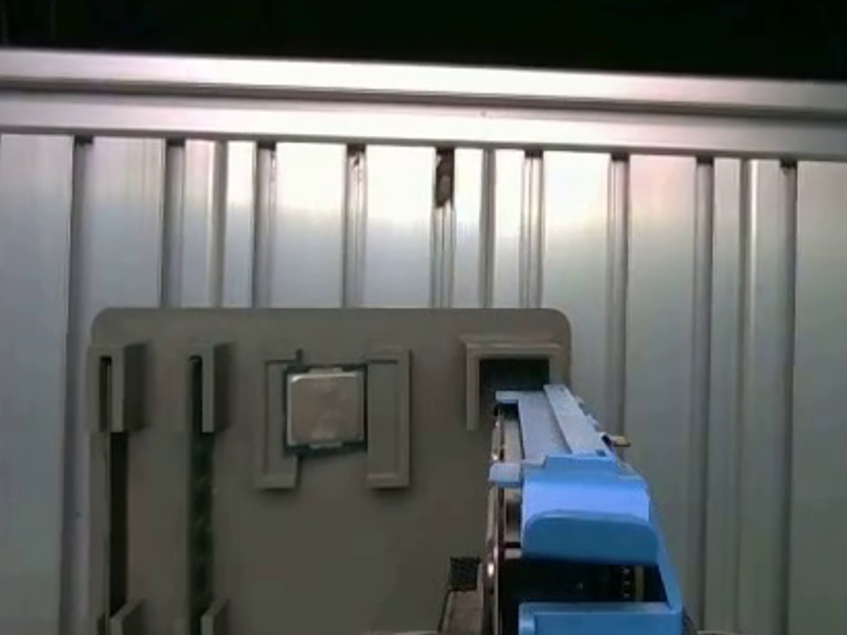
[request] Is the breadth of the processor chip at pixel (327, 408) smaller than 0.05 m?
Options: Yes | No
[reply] Yes
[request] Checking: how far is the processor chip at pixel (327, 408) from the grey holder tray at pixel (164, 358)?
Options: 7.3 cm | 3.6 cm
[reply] 7.3 cm
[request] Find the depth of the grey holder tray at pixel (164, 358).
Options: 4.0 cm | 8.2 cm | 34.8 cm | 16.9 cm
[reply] 34.8 cm
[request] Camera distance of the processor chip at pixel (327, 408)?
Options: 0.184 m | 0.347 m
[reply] 0.347 m
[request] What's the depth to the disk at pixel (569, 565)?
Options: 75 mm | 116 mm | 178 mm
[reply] 116 mm
